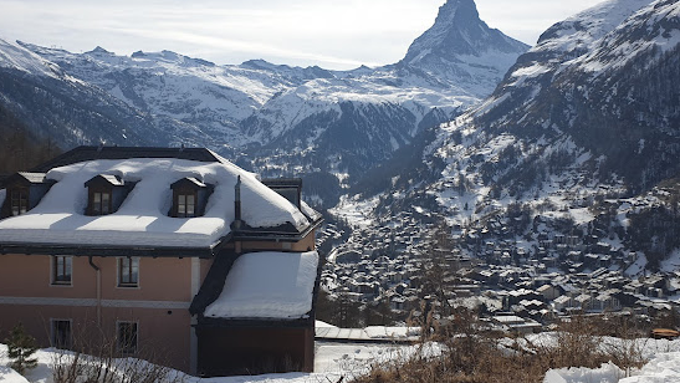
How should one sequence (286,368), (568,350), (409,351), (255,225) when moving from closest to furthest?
1. (568,350)
2. (409,351)
3. (286,368)
4. (255,225)

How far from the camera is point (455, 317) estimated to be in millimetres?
12750

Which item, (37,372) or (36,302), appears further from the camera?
(36,302)

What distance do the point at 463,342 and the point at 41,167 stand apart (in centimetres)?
2368

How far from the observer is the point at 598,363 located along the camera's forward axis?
994cm

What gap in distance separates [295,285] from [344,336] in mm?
6011

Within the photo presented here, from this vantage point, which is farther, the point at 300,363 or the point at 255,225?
the point at 255,225

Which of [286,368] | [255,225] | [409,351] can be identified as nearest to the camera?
[409,351]

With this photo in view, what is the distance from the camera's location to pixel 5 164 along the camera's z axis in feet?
190

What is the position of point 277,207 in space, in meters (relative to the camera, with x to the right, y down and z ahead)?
(-2.73, 0.68, 26.42)

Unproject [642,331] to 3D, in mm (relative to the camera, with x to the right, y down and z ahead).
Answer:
(8147, 3773, 16495)

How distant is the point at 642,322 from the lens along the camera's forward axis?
20735 millimetres

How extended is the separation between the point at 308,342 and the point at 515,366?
11707 mm

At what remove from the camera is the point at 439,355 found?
41.0ft

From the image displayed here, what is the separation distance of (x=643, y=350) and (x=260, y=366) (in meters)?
13.3

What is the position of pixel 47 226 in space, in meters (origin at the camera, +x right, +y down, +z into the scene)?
(-11.03, 1.34, 22.56)

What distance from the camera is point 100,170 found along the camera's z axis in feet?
88.3

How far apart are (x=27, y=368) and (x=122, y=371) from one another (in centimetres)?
174

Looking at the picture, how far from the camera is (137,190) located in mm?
26018

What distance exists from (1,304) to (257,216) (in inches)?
407

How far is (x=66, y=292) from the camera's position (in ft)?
74.3

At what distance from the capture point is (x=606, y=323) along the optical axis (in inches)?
507

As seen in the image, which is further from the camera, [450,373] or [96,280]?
[96,280]
